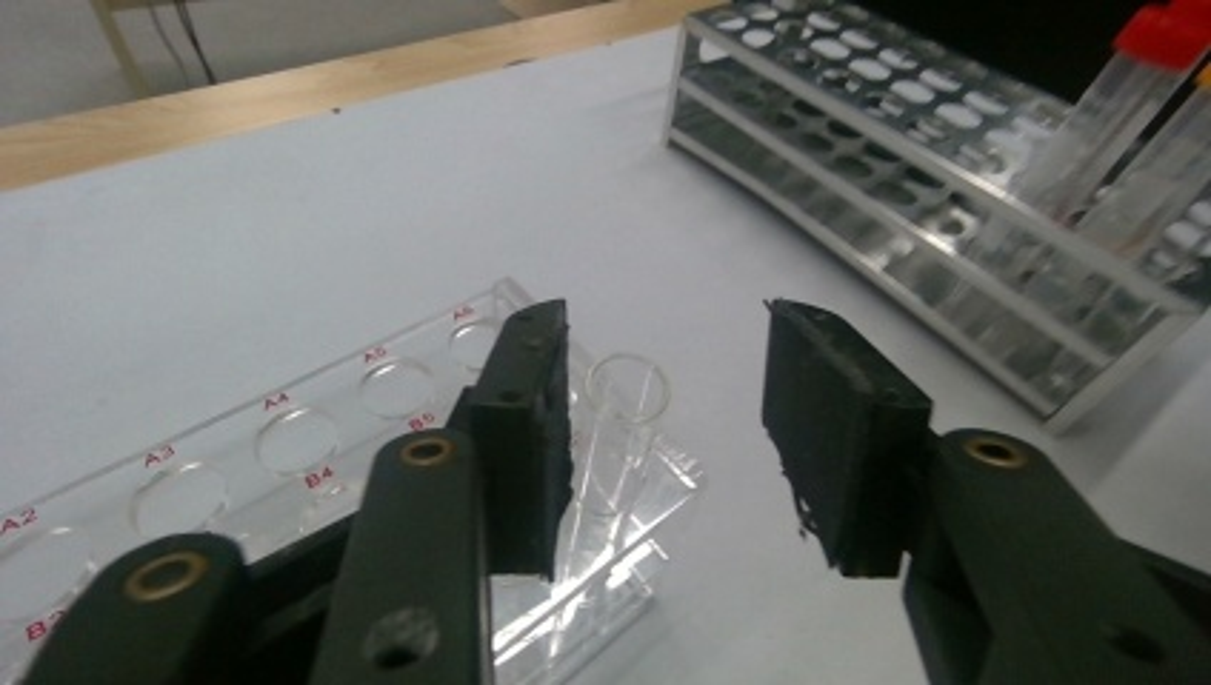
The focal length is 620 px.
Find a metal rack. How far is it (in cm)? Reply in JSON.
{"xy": [872, 132], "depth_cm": 25.6}
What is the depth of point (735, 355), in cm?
25.9
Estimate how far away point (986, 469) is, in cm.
6.7
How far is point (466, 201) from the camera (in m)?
0.309
